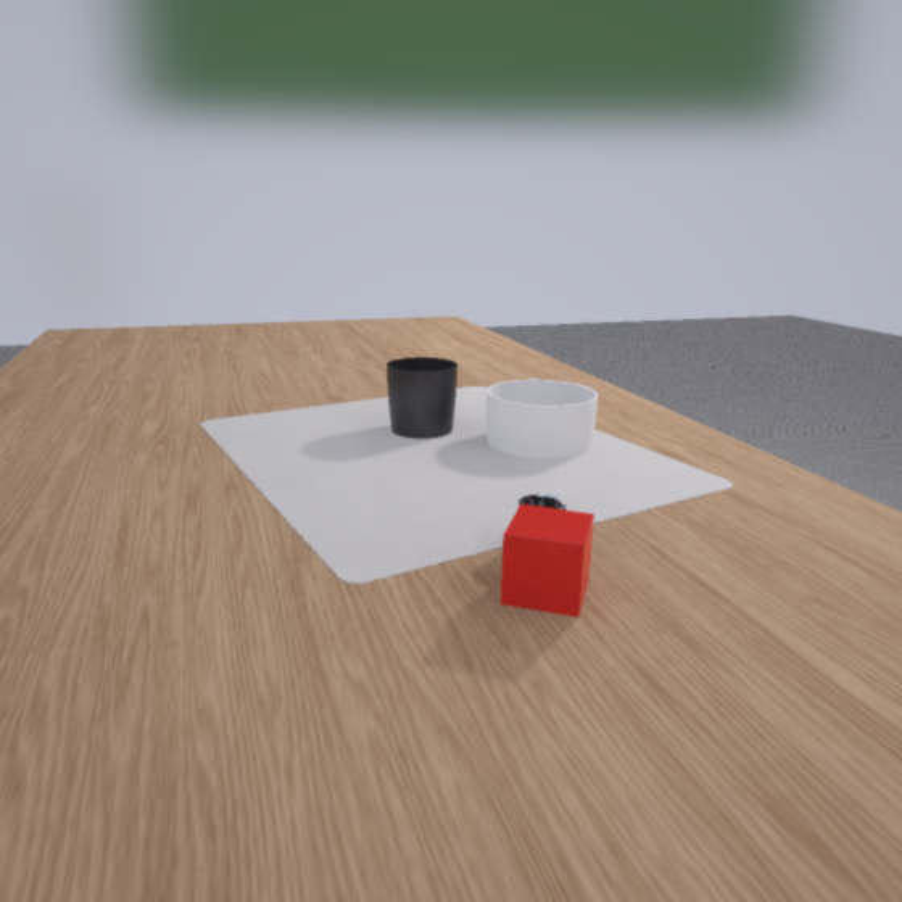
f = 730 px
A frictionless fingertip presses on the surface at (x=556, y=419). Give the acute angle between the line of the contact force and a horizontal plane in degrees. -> 1
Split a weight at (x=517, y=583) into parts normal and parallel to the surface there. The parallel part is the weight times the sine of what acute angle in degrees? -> 90
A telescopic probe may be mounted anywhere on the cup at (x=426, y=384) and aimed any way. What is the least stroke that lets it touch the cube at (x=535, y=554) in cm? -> 30.0
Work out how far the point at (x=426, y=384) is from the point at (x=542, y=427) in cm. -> 13.3
